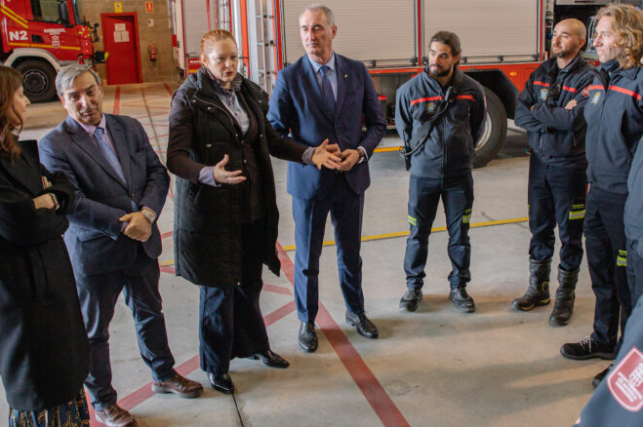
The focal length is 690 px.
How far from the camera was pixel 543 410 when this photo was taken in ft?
10.7

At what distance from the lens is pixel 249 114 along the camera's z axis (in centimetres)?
342

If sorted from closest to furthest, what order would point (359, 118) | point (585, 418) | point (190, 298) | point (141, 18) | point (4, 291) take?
point (585, 418) → point (4, 291) → point (359, 118) → point (190, 298) → point (141, 18)

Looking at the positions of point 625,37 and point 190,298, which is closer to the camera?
point 625,37

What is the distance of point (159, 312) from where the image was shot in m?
3.42

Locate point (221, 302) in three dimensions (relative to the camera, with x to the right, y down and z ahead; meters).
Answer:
(-0.48, 0.43, 3.45)

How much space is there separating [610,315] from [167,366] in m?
2.34

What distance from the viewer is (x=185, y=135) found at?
3.29 meters

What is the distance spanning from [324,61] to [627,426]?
296 centimetres

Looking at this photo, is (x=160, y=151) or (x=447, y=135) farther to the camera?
(x=160, y=151)

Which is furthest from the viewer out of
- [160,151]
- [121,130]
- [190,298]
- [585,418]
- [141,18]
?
[141,18]

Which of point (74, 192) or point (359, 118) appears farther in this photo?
point (359, 118)

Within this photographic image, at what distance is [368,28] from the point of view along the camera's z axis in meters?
7.73

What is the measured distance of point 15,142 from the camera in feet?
8.41

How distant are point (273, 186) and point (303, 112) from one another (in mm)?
567

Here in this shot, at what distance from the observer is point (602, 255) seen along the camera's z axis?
11.7 ft

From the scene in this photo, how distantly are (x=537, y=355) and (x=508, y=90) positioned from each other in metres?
5.17

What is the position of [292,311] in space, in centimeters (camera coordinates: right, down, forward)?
(-18, 64, 457)

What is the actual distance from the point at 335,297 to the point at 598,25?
2427 millimetres

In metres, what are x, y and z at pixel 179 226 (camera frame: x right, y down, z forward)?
(-0.68, 0.06, 3.42)

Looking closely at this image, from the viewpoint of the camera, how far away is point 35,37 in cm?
1625

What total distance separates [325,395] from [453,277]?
140 centimetres

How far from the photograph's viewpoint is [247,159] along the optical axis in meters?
3.40
